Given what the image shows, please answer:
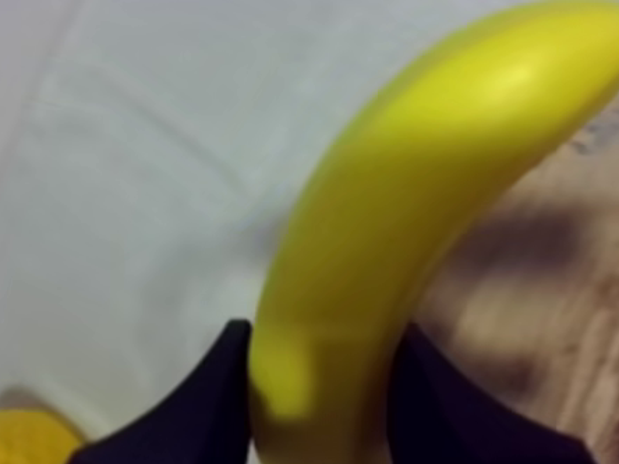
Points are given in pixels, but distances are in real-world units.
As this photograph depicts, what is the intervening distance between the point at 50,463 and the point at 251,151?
24.8cm

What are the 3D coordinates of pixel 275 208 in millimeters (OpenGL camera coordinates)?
(-19, 14, -308)

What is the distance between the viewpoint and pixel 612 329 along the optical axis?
0.802 ft

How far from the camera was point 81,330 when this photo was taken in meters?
0.363

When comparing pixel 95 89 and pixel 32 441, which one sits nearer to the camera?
pixel 32 441

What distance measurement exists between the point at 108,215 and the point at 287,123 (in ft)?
0.470

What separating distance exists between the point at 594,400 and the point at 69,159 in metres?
0.375

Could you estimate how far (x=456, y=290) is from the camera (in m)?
0.267

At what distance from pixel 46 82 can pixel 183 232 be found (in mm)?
176

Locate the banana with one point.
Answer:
(428, 204)

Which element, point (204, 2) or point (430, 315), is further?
point (204, 2)

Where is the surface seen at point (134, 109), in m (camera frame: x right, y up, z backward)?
(-0.117, 0.082, -0.342)

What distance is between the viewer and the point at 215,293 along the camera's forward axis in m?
0.323

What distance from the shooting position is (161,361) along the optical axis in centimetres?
33.9

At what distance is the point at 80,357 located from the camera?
0.365m

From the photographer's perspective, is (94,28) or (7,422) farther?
(94,28)

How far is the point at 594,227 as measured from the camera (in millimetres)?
246

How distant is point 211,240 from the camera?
1.062 feet
